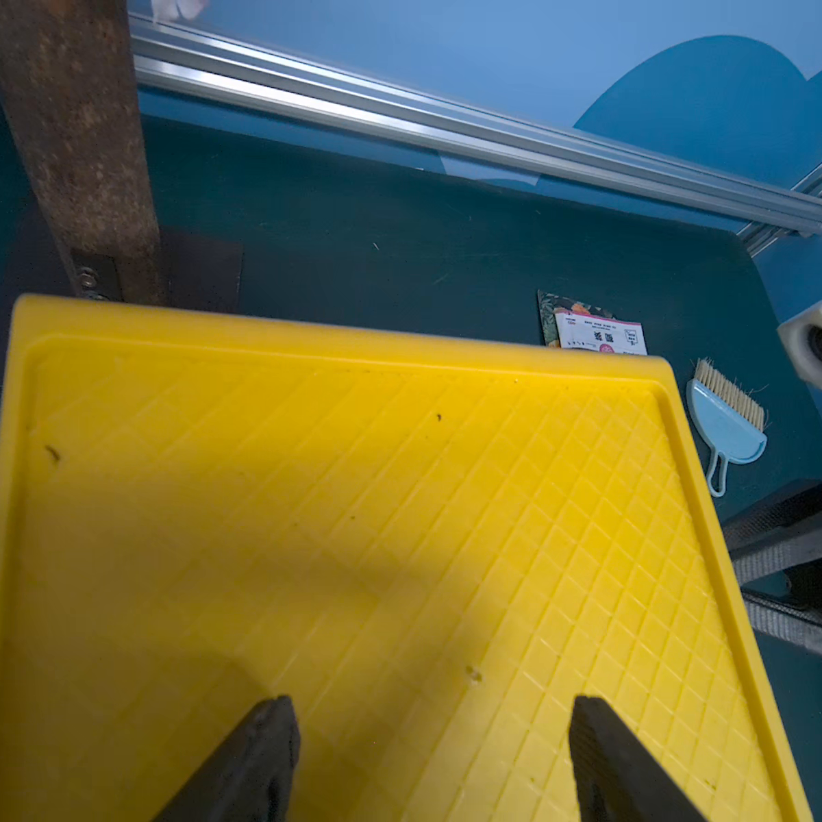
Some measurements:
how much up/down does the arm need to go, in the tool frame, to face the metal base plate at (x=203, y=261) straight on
up by 0.039m

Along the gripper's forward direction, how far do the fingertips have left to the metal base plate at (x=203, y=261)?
~0.301m

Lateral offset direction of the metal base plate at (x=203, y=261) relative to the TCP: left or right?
left

